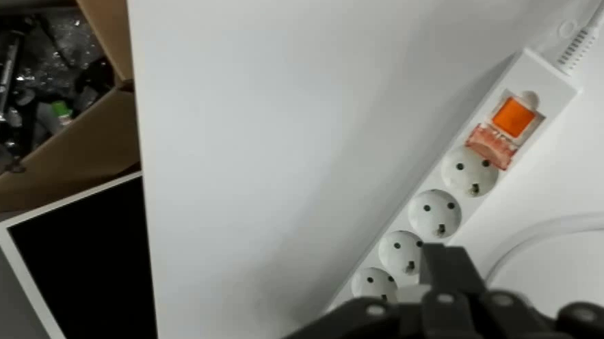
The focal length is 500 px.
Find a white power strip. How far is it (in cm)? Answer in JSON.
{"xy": [432, 214], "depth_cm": 38.7}
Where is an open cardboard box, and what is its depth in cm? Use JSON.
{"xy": [80, 145], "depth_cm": 91.9}
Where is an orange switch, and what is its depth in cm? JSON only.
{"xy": [513, 117], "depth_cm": 33.6}
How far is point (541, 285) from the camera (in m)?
0.409
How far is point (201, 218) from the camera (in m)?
0.497
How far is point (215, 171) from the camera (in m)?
0.473
